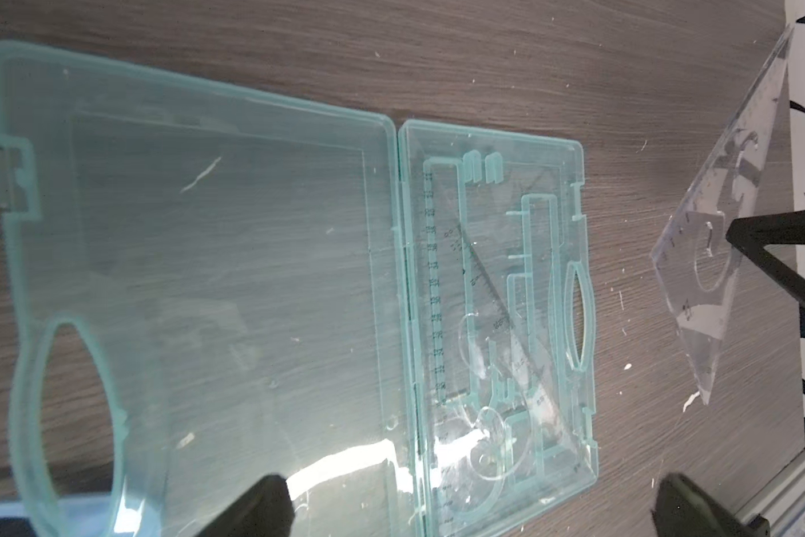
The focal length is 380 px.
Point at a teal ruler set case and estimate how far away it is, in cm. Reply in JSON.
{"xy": [316, 282], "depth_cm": 20.7}
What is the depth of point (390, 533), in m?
0.230
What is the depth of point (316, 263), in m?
0.207
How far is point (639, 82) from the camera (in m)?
0.356
